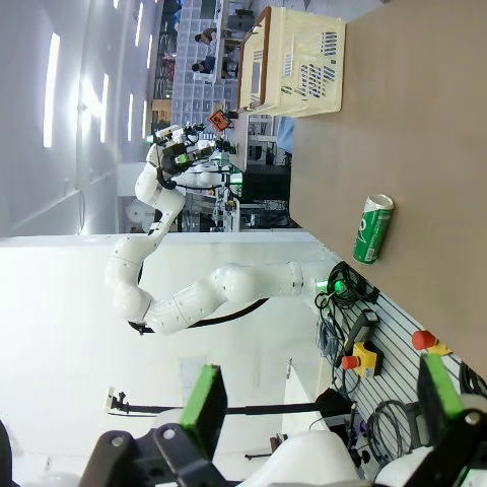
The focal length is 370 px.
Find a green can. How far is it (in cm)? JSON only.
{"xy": [377, 212], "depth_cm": 66.3}
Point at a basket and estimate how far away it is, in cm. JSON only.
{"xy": [291, 50], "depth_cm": 78.5}
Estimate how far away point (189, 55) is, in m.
5.27
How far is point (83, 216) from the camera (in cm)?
383.2
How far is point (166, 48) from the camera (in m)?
5.50
